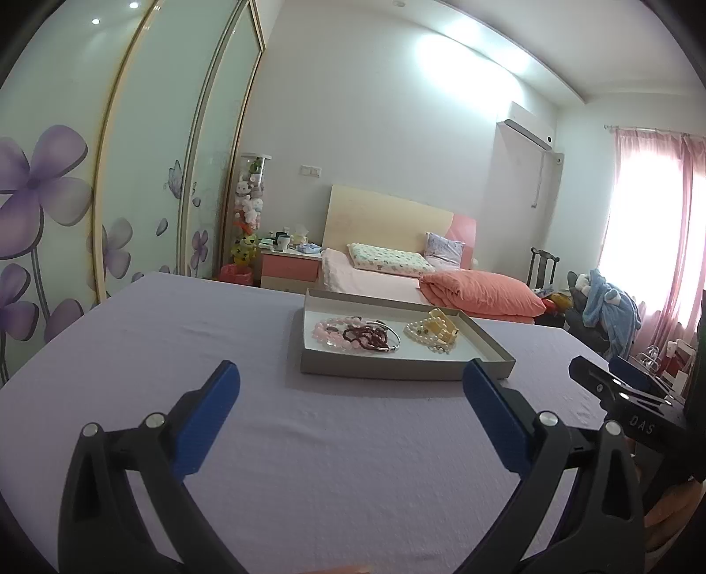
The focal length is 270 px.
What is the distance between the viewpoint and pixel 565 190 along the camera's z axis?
237.1 centimetres

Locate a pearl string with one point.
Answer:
[422,334]

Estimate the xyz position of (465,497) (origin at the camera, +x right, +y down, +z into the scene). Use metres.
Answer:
(0.101, 0.186, 0.171)

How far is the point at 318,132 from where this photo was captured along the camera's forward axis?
6.790ft

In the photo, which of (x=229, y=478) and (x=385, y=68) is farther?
(x=385, y=68)

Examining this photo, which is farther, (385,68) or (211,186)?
(385,68)

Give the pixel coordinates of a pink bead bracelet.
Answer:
(329, 331)

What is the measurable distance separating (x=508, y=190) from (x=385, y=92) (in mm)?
1689

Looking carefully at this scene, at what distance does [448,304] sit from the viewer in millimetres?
1471

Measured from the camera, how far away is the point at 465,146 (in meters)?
2.303

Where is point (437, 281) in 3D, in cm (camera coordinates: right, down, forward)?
(52.2, -4.2, 161.3)

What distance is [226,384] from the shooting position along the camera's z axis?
9.4 cm

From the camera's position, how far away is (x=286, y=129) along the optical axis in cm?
201.0

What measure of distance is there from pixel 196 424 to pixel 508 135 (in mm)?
3367

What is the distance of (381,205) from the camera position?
7.577 feet

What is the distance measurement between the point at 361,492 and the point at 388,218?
91.94 inches

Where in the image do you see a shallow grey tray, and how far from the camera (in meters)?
(397, 369), 0.328 meters

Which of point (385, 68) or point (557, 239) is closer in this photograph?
point (385, 68)

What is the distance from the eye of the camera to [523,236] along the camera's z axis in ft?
9.041

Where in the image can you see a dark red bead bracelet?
[364,338]

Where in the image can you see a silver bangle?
(393, 340)

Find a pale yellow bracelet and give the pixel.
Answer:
(444, 325)

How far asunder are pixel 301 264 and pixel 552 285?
252.4cm
